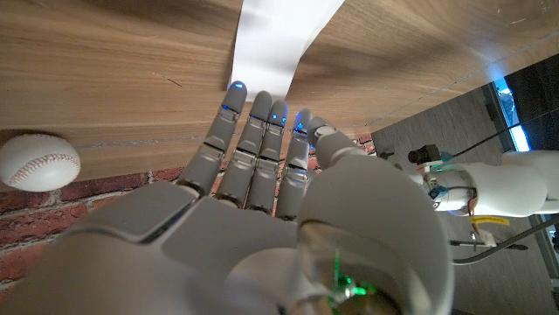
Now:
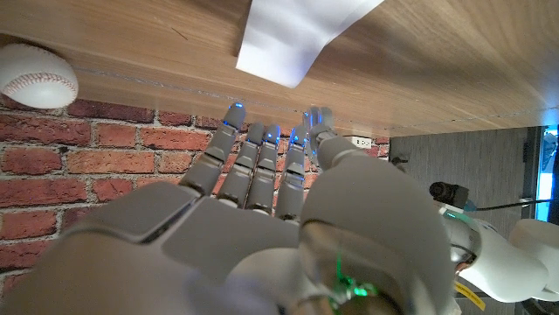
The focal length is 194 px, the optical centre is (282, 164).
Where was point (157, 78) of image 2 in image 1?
[152, 134]
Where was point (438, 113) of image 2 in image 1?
[406, 95]
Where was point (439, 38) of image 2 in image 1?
[389, 27]
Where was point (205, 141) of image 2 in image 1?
hidden
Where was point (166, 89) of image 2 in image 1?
[160, 144]
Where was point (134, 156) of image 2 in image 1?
hidden
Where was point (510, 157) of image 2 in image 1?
[479, 120]
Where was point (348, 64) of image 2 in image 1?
[321, 70]
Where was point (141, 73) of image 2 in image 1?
[137, 134]
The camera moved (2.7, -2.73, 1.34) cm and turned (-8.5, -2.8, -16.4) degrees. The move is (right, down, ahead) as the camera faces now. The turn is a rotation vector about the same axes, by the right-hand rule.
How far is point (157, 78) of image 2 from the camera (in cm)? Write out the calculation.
In image 1: (152, 134)
Lens distortion: small, but non-square pixels can throw off triangulation
Depth ≈ 33.7 cm
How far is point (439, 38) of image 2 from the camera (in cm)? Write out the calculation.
In image 1: (389, 27)
Lens distortion: small, but non-square pixels can throw off triangulation
Depth ≈ 19.6 cm
